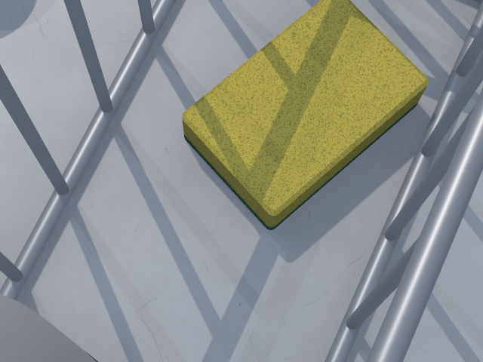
Q: what depth is point x=381, y=277 at
Use mm.
A: 475
Q: depth of the sponge @ x=303, y=108
Use mm.
A: 472
Q: Out of point x=466, y=154 and point x=303, y=128, which is closer in?
A: point x=466, y=154
Q: How far is point x=330, y=169 from where the picture was taken (mm)?
A: 466
Q: What's the length of the vector from point x=287, y=35 to the sponge @ x=303, y=108 (mm)?
A: 39
Q: Quick sanity check: point x=443, y=128 more than 200 mm out from the camera?
A: Yes.
Q: Tell me the distance between point x=330, y=169 and point x=32, y=173. Use mm.
A: 148
